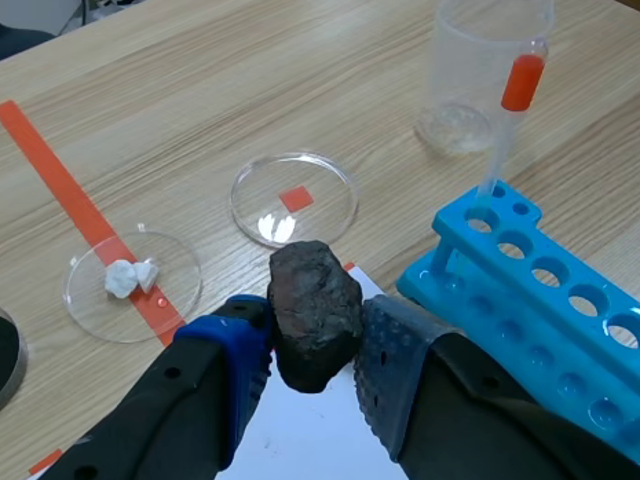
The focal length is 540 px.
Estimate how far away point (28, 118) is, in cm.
45.6
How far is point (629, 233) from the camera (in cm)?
36.7
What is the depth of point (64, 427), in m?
0.310
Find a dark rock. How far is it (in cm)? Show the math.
Location: (314, 299)
Endpoints: (306, 242), (327, 382)
Size in pixels = √((327 − 306)² + (382 − 242)²) = 142 px
Actual size ≈ 3.9 cm
Distance = focal length × actual size / size in pixels = 540 × 3.9 / 142 = 14.8 cm
